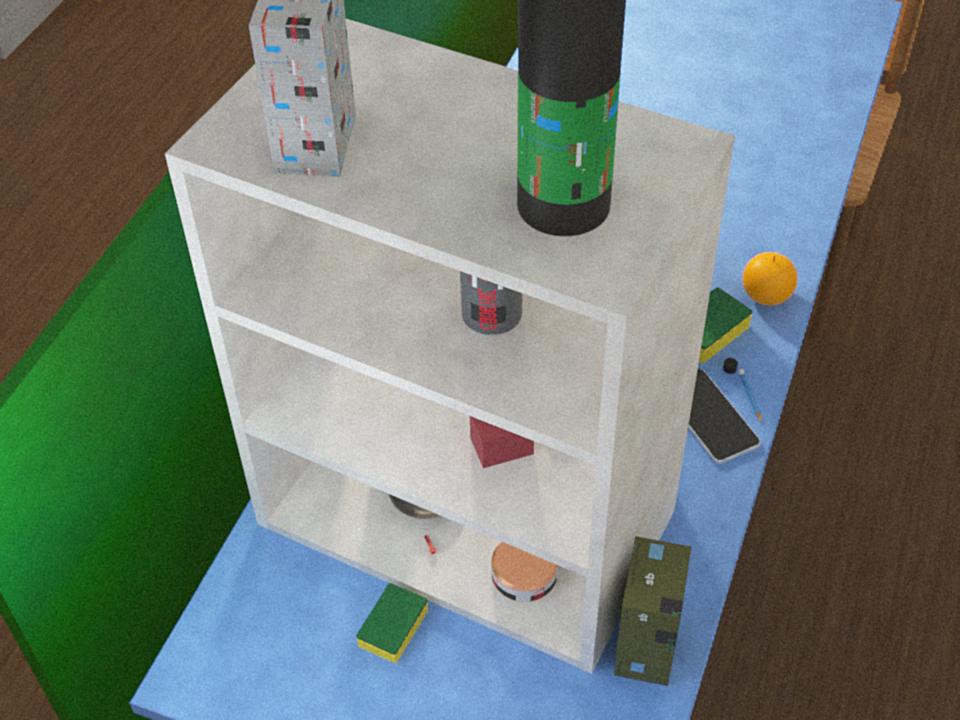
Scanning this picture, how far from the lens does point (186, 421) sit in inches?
72.64

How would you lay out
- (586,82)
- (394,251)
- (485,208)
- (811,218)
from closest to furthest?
(586,82) → (485,208) → (394,251) → (811,218)

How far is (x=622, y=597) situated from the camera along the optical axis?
5.505 ft

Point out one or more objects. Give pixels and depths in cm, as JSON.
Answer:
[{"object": "sponge", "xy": [392, 622], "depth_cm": 168.5}, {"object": "box", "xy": [304, 83], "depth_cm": 122.0}]

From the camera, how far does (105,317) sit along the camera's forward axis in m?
1.57

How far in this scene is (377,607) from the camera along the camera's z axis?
5.575ft

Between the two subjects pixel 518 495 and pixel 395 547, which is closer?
pixel 518 495

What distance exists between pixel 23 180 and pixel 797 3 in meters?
2.14

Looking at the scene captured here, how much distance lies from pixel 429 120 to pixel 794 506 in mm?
1812

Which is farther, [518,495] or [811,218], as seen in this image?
[811,218]

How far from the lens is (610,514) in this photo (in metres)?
1.42

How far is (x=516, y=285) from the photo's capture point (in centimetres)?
121.7

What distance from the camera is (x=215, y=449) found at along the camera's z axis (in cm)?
196.0

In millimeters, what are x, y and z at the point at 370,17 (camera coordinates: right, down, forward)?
(-169, -529, 2086)

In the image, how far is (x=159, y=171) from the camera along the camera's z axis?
367.0cm

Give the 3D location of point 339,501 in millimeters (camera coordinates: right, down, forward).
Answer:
(-189, 191, 1820)

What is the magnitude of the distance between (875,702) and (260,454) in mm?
1483

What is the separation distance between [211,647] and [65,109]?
255.2 cm
